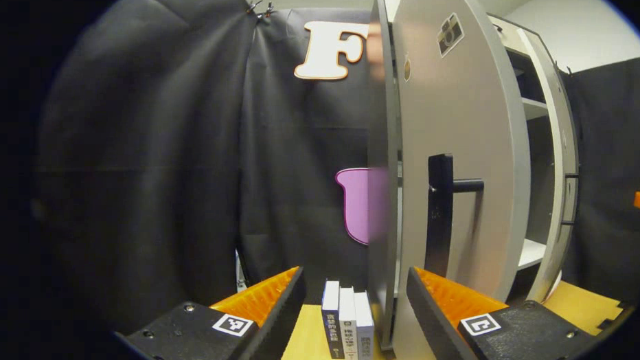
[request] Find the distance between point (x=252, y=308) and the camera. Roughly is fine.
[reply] 4in
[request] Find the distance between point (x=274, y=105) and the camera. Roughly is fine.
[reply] 26in
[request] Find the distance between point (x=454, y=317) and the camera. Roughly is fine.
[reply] 3in
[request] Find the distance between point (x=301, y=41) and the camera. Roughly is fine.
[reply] 25in
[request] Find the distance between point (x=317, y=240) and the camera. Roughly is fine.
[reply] 28in
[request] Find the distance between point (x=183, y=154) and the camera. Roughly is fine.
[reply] 17in
